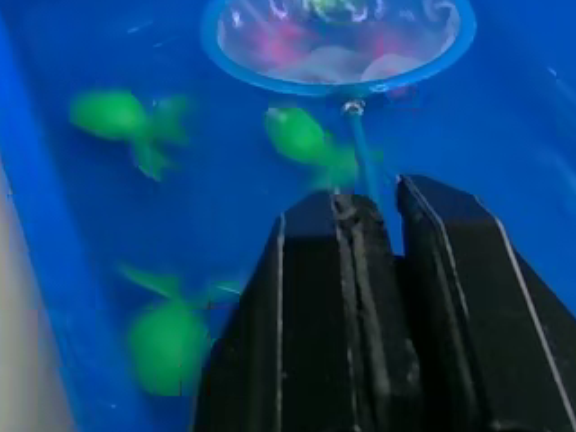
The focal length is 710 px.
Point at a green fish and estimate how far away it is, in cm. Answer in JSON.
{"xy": [112, 116], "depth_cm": 22.8}
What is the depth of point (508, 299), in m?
0.066
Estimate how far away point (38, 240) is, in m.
0.152
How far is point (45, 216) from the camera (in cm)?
15.6
